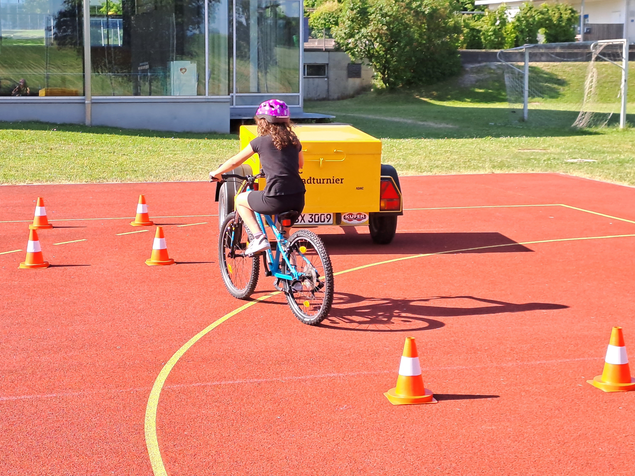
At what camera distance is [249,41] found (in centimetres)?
2900

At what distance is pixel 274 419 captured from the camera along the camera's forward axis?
537cm

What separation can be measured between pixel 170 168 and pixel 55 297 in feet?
37.2

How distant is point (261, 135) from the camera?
7.81 m

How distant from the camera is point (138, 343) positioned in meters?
6.97

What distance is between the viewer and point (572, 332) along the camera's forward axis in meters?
7.30

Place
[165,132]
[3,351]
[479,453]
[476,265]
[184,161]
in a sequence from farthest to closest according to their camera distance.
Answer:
1. [165,132]
2. [184,161]
3. [476,265]
4. [3,351]
5. [479,453]

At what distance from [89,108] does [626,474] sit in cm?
2427

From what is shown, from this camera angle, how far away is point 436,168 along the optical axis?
782 inches

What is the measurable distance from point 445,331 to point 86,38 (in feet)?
71.4

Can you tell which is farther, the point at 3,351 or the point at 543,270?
the point at 543,270

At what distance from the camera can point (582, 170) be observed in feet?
64.5

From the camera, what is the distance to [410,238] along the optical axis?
11.8m

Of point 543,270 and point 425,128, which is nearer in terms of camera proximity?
point 543,270

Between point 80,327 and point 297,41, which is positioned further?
point 297,41

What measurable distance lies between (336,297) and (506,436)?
359 cm

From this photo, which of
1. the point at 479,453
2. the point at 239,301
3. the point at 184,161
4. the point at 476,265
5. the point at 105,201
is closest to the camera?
the point at 479,453

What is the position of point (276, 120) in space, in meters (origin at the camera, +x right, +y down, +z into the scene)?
(-0.36, -1.02, 7.72)

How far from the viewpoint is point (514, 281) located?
9.23 m

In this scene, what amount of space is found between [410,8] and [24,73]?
2774 centimetres

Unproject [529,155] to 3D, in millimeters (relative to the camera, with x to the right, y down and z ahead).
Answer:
(5400, -2090, 22641)

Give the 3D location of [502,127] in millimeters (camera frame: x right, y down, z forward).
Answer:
(6428, -3830, 30973)

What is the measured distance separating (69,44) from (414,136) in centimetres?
1072
